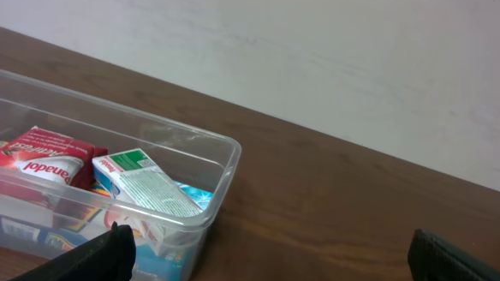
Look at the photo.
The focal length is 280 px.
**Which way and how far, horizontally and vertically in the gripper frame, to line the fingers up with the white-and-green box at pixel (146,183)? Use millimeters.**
left by 115, down by 64

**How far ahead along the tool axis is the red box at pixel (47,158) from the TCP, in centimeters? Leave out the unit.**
13.3

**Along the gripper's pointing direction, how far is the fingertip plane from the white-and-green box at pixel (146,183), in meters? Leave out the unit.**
0.144

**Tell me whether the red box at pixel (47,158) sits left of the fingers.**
yes

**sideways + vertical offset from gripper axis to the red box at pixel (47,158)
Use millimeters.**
left by 189, down by 33

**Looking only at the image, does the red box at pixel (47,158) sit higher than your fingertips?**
yes

